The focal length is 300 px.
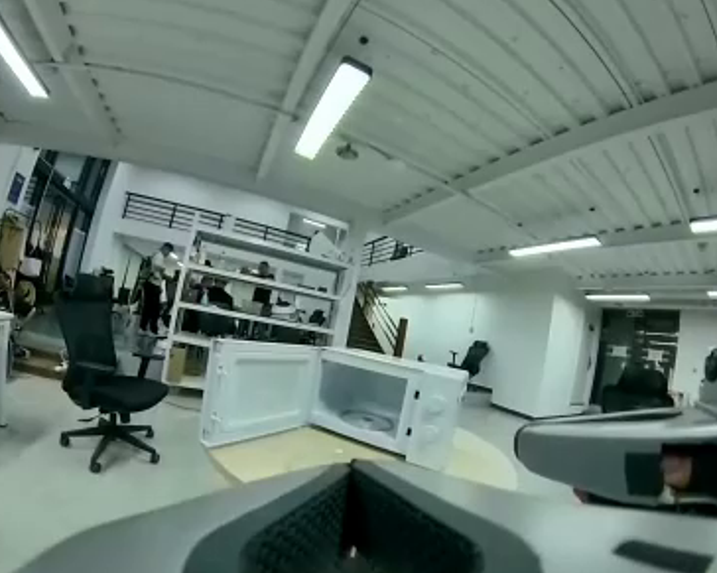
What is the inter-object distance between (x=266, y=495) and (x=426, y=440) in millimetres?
715

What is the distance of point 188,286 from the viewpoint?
2.948 meters

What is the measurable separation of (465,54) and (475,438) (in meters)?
2.204

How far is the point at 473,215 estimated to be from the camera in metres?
3.867

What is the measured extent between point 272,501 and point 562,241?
3.906 meters

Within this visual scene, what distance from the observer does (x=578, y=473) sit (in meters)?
0.100

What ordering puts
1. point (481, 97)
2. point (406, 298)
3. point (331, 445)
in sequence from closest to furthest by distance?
point (331, 445), point (481, 97), point (406, 298)

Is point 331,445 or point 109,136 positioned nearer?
point 331,445

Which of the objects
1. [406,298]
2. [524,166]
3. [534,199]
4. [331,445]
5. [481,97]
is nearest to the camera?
[331,445]

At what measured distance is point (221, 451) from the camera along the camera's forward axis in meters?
0.574

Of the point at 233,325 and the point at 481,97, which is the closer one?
the point at 481,97

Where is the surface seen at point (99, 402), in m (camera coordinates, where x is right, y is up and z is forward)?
(-1.473, -0.633, 1.271)

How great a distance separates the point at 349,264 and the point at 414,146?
1.672 meters

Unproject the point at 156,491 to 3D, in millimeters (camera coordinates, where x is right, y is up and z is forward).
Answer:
(-1146, -1144, 1244)

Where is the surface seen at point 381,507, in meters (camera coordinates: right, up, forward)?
(0.008, -0.073, 0.083)

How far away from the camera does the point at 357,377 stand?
1.106 meters

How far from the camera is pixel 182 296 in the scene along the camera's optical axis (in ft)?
9.322

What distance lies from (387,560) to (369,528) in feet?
0.043

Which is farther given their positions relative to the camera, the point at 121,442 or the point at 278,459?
the point at 121,442

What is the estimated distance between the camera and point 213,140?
9.912 ft

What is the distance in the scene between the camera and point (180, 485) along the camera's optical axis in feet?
4.532

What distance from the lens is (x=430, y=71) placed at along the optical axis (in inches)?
72.91

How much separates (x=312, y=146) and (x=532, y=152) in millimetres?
1906
